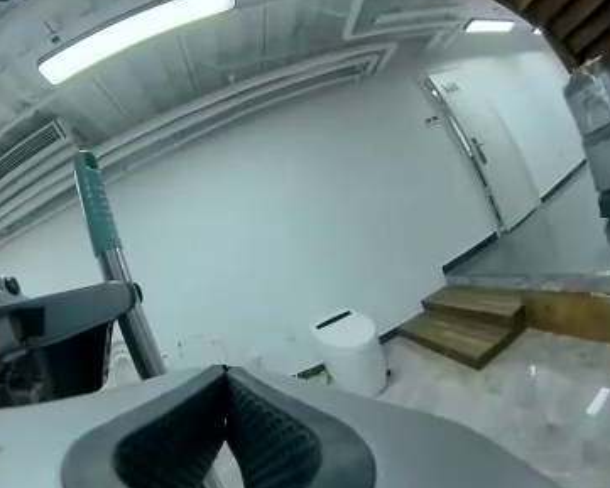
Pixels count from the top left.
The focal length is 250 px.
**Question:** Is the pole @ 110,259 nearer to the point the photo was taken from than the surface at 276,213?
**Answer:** Yes

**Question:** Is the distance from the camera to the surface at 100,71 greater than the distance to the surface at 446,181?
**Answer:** No

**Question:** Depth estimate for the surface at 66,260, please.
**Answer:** ~5.8 feet

